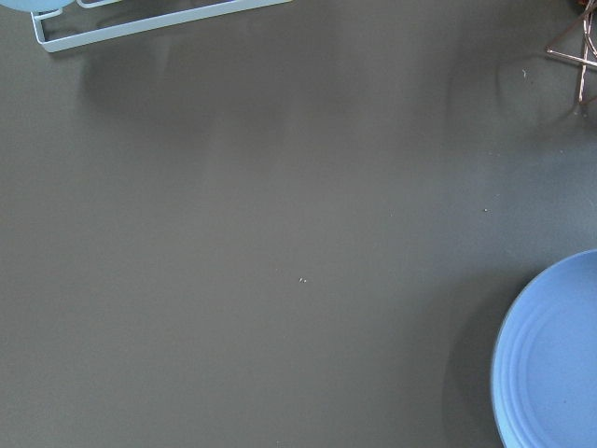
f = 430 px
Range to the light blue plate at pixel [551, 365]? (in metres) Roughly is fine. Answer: 0.37
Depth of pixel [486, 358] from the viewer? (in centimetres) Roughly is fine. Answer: 37
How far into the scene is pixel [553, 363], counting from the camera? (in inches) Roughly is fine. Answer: 15
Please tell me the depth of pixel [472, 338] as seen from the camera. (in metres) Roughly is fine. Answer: 0.37
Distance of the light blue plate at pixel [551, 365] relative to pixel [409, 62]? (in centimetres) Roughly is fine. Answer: 30
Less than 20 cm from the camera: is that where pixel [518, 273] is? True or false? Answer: False.
